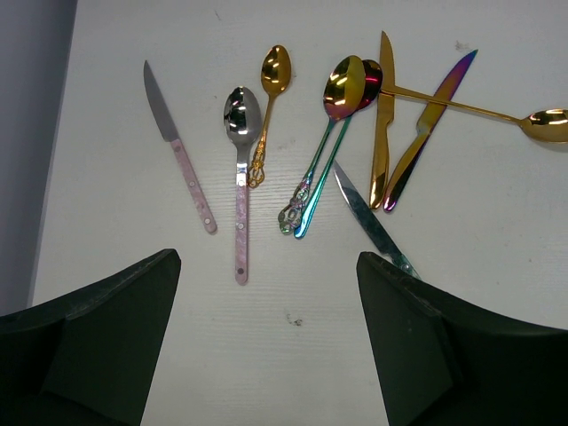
Prompt: Relative to the gold knife at pixel (385, 104), is the camera's pointing error a rightward one?
Response: no

Prompt: Which way would a fan aimed from the gold knife at pixel (385, 104) at the rose-gold handle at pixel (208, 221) push the air, left or right as seen by the camera?
Response: left

Prompt: When the teal-handled knife at pixel (361, 212) and the rose-gold handle are slid together sideways, which edge of the teal-handled knife at pixel (361, 212) makes contact, right or left?
Response: left

